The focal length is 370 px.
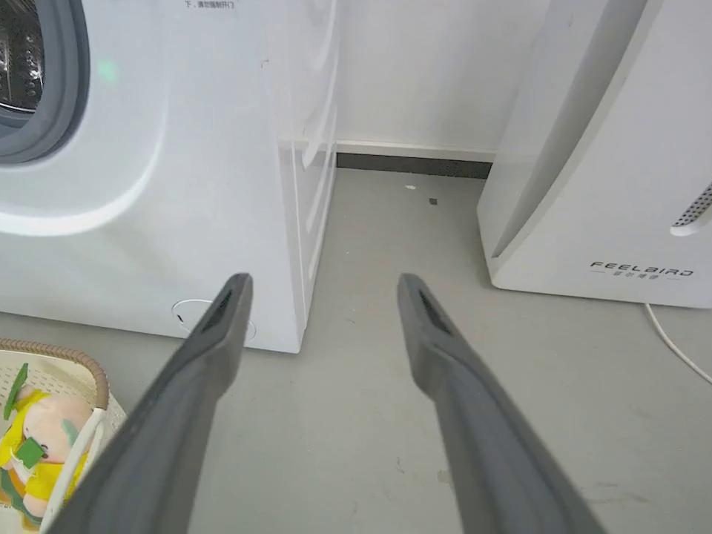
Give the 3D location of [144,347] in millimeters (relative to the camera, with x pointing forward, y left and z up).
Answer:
(535, 328, -125)

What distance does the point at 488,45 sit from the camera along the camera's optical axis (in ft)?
2.17

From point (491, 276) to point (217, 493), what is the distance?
1.711ft

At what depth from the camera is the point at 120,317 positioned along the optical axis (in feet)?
1.62

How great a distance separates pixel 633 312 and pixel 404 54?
23.64 inches

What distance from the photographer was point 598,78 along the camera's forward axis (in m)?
0.41

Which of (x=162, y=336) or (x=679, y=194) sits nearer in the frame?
(x=679, y=194)

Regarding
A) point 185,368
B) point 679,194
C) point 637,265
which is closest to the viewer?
point 185,368

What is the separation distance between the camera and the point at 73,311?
49.9 cm

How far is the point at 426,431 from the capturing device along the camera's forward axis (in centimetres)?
49.8

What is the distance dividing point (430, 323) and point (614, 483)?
0.55 m

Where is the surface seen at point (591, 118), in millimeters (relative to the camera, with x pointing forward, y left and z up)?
(440, -270, 172)

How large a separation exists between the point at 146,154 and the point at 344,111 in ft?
1.82

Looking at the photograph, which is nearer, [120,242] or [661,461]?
[120,242]

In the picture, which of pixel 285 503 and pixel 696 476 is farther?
pixel 696 476

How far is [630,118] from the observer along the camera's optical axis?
0.39 meters

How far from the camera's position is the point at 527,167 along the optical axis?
0.53 meters

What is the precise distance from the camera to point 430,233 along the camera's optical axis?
0.75 metres

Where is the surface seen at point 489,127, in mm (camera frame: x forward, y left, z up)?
(776, -273, 289)

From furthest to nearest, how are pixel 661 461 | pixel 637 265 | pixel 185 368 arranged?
pixel 637 265 > pixel 661 461 > pixel 185 368

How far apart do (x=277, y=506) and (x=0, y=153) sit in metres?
0.48

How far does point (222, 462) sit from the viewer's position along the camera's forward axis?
446 mm

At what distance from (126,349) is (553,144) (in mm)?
664
